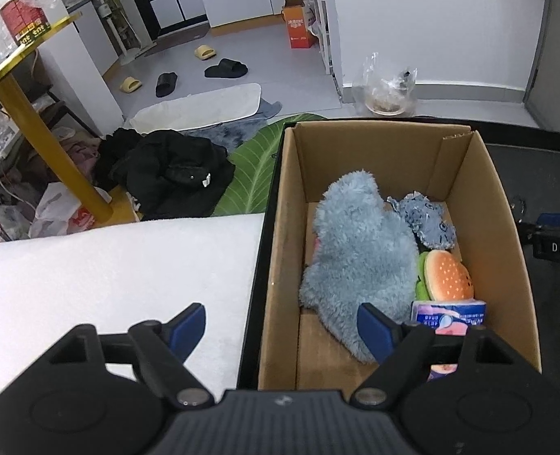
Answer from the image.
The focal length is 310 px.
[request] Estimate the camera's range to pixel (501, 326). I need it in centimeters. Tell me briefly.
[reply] Estimated at 14.6 cm.
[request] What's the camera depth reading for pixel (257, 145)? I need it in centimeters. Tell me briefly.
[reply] Roughly 105.4 cm from the viewpoint.
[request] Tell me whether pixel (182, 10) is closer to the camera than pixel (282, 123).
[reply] no
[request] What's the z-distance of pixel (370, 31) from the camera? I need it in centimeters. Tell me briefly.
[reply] Somewhere near 86.7 cm.
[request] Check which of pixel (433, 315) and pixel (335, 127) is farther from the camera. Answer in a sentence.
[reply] It would be pixel (335, 127).
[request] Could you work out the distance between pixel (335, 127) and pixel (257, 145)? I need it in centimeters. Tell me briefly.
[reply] Roughly 87.5 cm.
